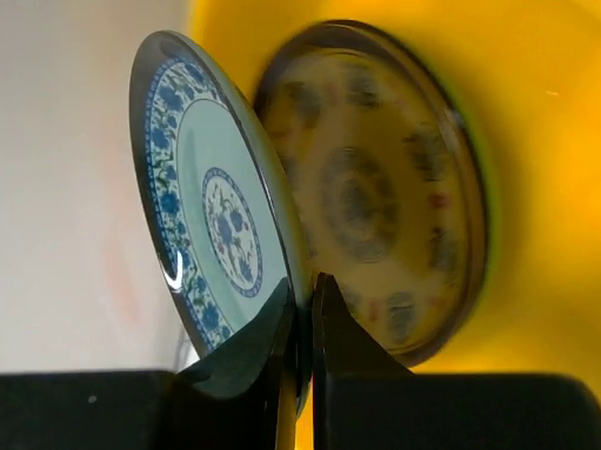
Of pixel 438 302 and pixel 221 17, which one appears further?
pixel 221 17

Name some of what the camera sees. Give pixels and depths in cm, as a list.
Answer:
- brown-gold plate (385, 193): 18.6 cm
- teal-patterned plate (209, 212): 20.1 cm

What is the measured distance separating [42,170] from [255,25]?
209 millimetres

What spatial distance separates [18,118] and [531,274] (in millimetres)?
304

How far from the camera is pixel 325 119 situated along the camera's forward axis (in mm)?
196

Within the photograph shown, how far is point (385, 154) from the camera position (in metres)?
0.179

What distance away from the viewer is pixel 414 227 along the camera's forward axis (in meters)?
0.177

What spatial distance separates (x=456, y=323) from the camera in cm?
17.0

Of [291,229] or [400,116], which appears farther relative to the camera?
[400,116]

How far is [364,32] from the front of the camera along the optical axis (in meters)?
0.161

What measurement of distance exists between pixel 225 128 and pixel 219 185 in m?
0.029

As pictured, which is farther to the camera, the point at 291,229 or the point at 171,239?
the point at 171,239

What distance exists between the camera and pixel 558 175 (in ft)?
0.487

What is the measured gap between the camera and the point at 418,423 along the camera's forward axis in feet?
0.101

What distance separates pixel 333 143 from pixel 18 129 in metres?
0.221

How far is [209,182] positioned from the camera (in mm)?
192

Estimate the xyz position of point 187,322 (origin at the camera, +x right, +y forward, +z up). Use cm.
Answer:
(-5.5, 22.9, -4.7)

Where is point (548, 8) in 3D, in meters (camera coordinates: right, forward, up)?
(0.075, 0.136, 0.066)
